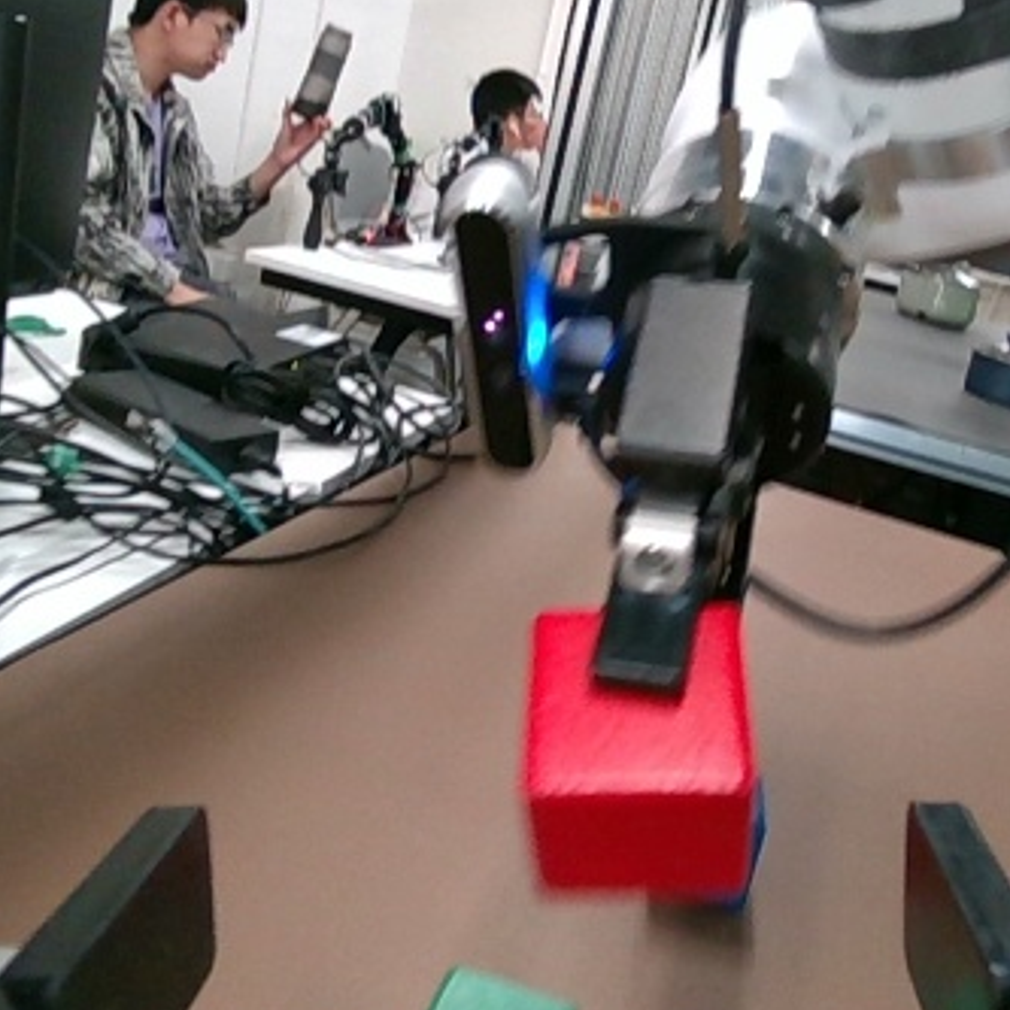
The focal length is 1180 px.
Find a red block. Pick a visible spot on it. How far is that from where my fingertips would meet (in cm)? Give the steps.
Where the fingertips would meet: at (560, 827), depth ≈ 16.4 cm
Red block: at (641, 750), depth ≈ 30.7 cm
Forward = object depth - fingertip depth = 30.7 - 16.4 = 14.3 cm
Right of the fingertips ≈ 1.2 cm
Down from the fingertips ≈ 3.4 cm
Straight-line distance = √(forward² + right² + down²) = √(14.3² + 1.2² + 3.4²) = 14.7 cm
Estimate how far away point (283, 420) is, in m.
1.195
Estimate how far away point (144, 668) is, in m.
0.678
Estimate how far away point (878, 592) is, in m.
1.103
